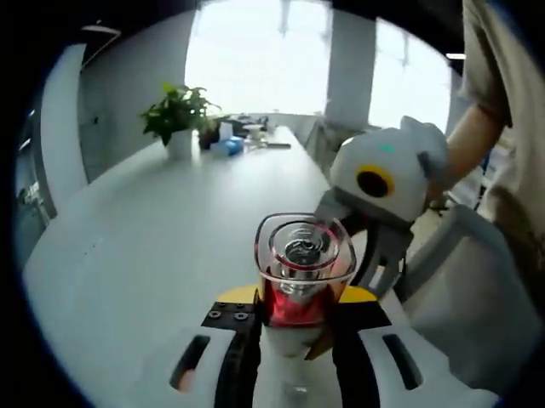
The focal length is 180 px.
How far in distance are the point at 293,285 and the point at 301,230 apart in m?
0.026

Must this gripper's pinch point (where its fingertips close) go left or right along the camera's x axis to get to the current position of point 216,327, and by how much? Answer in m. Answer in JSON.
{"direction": "left", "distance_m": 0.030}

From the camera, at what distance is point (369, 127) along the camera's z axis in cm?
198.3

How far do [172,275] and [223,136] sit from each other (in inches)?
25.25

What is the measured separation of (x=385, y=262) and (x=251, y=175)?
1.563ft

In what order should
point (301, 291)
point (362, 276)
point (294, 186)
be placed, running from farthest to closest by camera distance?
point (294, 186) → point (362, 276) → point (301, 291)

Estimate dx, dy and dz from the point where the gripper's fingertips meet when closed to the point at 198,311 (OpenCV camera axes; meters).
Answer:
(-0.112, 0.078, 0.055)

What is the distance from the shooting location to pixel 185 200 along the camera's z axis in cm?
39.6

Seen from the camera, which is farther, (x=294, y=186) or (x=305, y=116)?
(x=305, y=116)

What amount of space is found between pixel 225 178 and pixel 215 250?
296mm

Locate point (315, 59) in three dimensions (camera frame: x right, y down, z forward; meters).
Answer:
(0.304, -1.751, 1.561)

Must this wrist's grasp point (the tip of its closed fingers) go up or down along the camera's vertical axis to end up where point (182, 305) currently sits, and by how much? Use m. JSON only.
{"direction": "down", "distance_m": 0.076}

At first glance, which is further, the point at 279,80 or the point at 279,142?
the point at 279,80

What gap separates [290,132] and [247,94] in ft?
3.287

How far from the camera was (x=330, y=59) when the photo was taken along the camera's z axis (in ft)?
4.945

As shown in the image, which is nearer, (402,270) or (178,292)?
(178,292)

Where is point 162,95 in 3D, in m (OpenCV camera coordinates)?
(-1.574, -1.407, 1.473)

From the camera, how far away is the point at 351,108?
6.058 ft

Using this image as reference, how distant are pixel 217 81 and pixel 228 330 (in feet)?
7.605

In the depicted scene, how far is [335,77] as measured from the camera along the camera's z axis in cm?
164.5

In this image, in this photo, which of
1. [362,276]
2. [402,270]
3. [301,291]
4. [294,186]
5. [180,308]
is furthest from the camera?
[294,186]

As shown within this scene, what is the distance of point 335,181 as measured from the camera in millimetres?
133

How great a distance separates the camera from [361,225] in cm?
15.9

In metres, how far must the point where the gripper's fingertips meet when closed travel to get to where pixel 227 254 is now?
0.175

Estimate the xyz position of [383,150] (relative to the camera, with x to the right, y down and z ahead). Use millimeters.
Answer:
(59, -37, 98)

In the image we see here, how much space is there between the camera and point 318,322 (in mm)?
77

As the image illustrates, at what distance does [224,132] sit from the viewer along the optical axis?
69.3 centimetres
